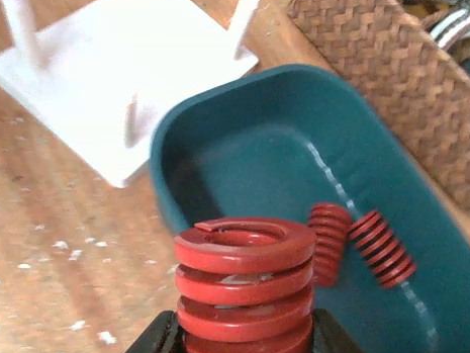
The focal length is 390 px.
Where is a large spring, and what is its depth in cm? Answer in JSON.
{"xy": [243, 275], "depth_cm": 7.3}
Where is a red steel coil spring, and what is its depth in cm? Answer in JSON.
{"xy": [384, 255], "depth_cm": 27.9}
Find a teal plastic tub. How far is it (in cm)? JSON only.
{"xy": [281, 140], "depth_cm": 31.5}
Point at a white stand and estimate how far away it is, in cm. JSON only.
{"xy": [103, 73], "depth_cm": 27.7}
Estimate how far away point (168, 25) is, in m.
0.31
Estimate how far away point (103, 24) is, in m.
0.29
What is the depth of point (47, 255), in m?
0.24
